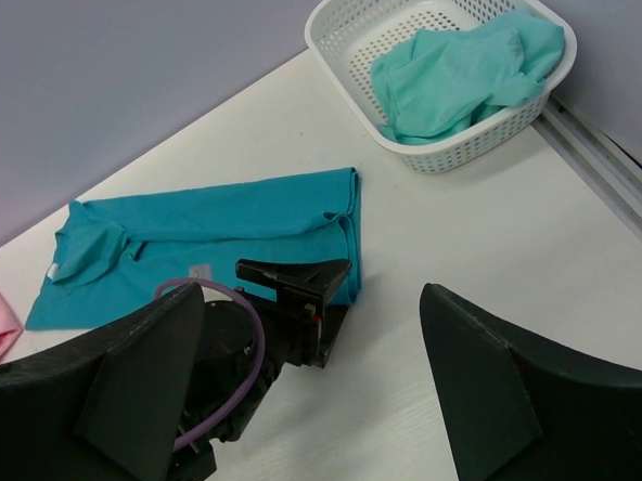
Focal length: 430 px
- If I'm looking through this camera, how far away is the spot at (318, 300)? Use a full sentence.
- In camera coordinates, the spot at (318, 300) has a depth of 0.397 meters.
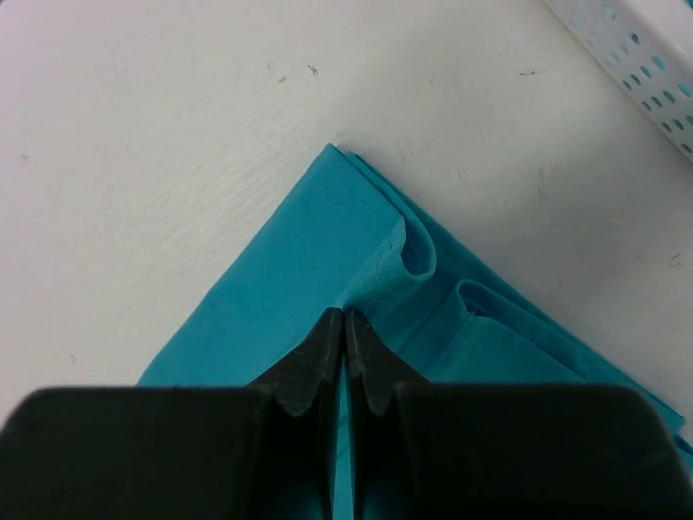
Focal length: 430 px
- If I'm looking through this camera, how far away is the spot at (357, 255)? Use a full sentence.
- In camera coordinates, the spot at (357, 255) has a depth of 0.207 meters.
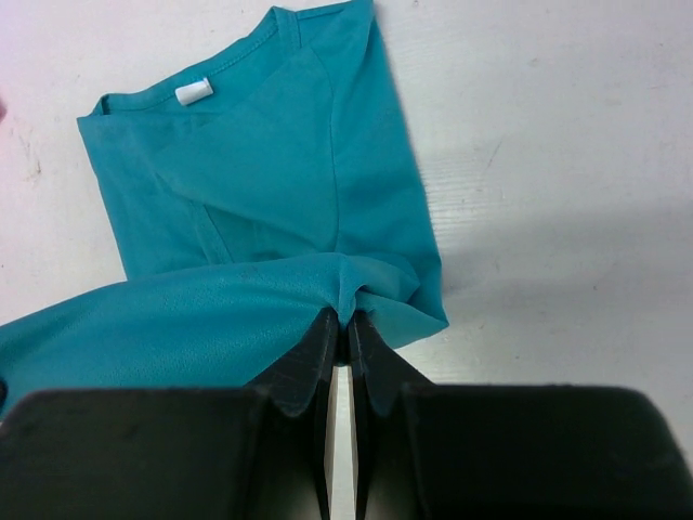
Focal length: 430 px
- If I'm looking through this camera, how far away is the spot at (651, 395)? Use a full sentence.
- In camera coordinates, the spot at (651, 395) has a depth of 0.250 meters.
